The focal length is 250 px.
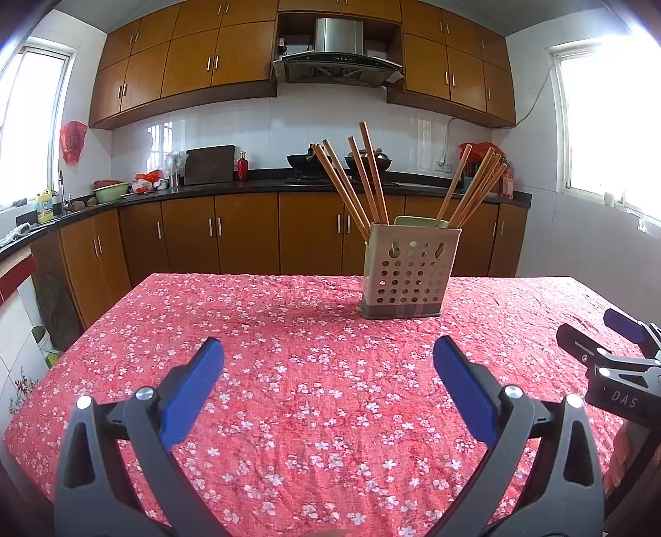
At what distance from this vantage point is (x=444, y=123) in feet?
5.995

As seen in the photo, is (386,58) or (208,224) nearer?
(208,224)

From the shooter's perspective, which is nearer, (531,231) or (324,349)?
(324,349)

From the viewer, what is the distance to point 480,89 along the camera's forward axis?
1.388m

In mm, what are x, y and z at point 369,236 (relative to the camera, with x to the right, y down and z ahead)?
(53, -44, 339)

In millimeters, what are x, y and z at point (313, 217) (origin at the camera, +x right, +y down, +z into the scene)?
(-92, -300, 1452)

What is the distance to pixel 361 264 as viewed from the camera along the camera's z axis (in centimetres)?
159.6

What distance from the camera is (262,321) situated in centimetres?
35.5

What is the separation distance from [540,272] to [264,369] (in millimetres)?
2128

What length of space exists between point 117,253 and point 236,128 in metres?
1.293

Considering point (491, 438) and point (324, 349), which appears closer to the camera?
point (491, 438)

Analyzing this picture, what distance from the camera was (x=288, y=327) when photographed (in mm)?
347

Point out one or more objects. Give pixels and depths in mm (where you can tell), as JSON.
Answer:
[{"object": "beige perforated utensil holder", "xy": [409, 274], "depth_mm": 350}, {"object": "red floral tablecloth", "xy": [288, 372], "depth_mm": 261}, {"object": "dark counter", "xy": [248, 184]}, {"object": "bin", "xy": [43, 342]}]

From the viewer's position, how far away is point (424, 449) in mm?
168

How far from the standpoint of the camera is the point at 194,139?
166.5 cm

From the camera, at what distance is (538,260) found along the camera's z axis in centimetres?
151.1

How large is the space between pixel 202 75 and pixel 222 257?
4.264 feet

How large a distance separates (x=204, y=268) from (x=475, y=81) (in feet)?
8.148
